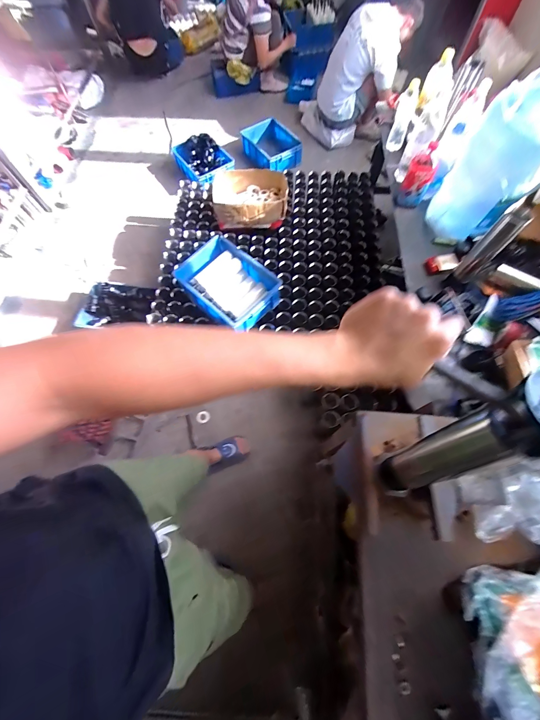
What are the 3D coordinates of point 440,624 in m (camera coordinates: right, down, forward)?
(0.332, 0.516, 0.560)

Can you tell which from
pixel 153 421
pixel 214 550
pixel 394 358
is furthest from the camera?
pixel 153 421

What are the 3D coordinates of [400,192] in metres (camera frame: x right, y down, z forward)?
(0.530, -0.678, 1.163)

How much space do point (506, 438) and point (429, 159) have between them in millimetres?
1164

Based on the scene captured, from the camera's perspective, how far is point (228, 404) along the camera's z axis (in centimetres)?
146.5

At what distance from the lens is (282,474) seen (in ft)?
4.443

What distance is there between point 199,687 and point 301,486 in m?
0.740

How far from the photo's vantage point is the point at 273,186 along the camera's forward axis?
1604 millimetres

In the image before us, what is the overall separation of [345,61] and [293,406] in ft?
7.761

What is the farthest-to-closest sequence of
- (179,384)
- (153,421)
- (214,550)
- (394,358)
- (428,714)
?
(153,421), (214,550), (428,714), (394,358), (179,384)

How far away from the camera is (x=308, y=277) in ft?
4.778

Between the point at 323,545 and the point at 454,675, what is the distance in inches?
27.34

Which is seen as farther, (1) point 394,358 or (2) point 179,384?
(1) point 394,358

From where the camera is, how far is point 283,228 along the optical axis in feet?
5.163

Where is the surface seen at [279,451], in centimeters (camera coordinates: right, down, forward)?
(4.4, 44.8, 140.1)

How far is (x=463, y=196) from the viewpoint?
102.8 cm

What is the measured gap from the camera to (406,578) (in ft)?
2.088

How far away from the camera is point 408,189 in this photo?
1.100 meters

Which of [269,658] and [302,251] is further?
[302,251]

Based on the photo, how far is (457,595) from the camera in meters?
0.568

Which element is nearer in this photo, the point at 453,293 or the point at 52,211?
the point at 453,293

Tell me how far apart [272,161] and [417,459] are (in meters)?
2.329

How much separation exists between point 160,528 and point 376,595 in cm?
50.1
